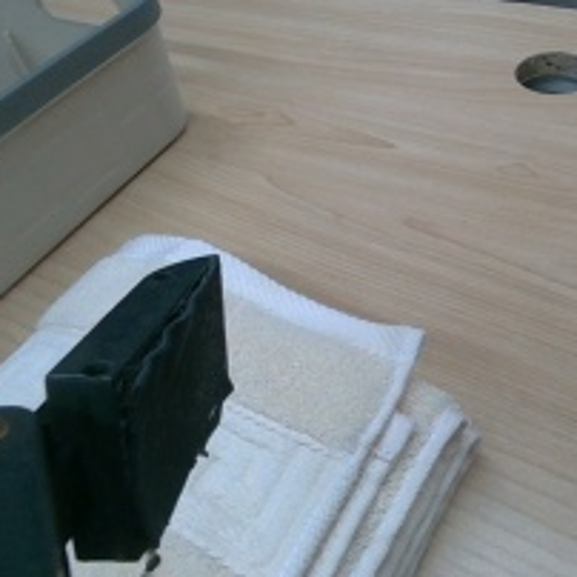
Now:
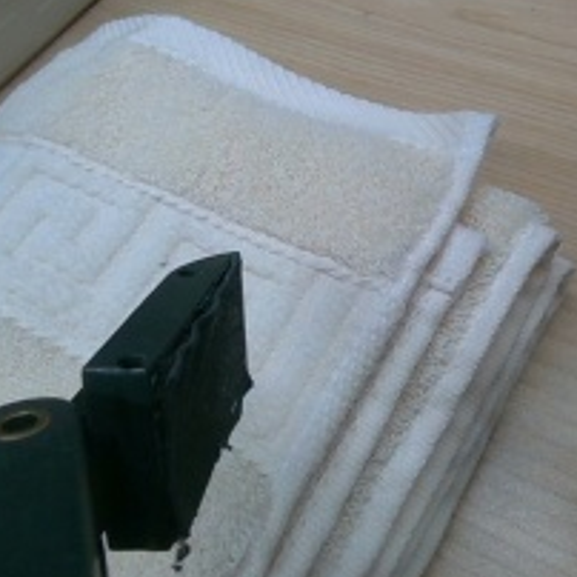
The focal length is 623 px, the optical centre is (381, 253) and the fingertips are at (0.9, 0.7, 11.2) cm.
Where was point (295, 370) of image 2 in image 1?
[282, 517]
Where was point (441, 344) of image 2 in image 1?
[382, 498]
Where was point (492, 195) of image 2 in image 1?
[421, 389]
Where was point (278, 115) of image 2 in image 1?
[273, 323]
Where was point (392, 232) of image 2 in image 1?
[351, 418]
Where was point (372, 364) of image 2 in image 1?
[335, 512]
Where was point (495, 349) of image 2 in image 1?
[420, 500]
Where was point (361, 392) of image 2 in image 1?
[327, 533]
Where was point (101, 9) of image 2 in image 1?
[126, 197]
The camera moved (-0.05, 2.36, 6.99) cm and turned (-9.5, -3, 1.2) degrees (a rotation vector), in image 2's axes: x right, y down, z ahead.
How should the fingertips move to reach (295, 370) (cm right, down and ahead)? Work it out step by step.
Same point in image 1: (282, 517)
Lens distortion: small
With the camera's turn undone = (282, 517) rotated by (9.5, 3, -1.2) degrees = (324, 402)
Disparity in y = 402 - 370 = 32 px
Pixels from centre = 402 - 253 = 149 px
Depth = (focal length · move down - pixels from centre · move ahead) / disparity = (623 · 2.36 - 149 · 6.99) / 32 = (1470.28 - 1041.51) / 32 = 428.77 / 32 = 13.4 cm
Right of the camera = (x - centre x) · depth / focal length = (295 - 381) · 13.4 / 623 = -1.8 cm
Down from the camera = (y - centre y) · depth / focal length = (370 - 253) · 13.4 / 623 = 2.5 cm
Offset = (right, down, depth) - fingertips = (-1.8, 2.5, 13.4) - (0.9, 0.7, 11.2) = (-2.7, 1.8, 2.2) cm
Between the fingers? no
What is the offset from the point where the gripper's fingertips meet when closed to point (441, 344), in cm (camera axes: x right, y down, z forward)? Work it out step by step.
Same point in image 1: (382, 498)
Lens distortion: small
With the camera's turn undone = (382, 498) rotated by (9.5, 3, -1.2) degrees = (418, 385)
Disparity in y = 385 - 344 = 41 px
Pixels from centre = 385 - 253 = 132 px
Depth = (focal length · move down - pixels from centre · move ahead) / disparity = (623 · 2.36 - 132 · 6.99) / 41 = (1470.28 - 922.68) / 41 = 547.6 / 41 = 13.4 cm
Right of the camera = (x - centre x) · depth / focal length = (441 - 381) · 13.4 / 623 = 1.3 cm
Down from the camera = (y - centre y) · depth / focal length = (344 - 253) · 13.4 / 623 = 2.0 cm
Offset = (right, down, depth) - fingertips = (1.3, 2.0, 13.4) - (0.9, 0.7, 11.2) = (0.4, 1.3, 2.2) cm
Between the fingers? no
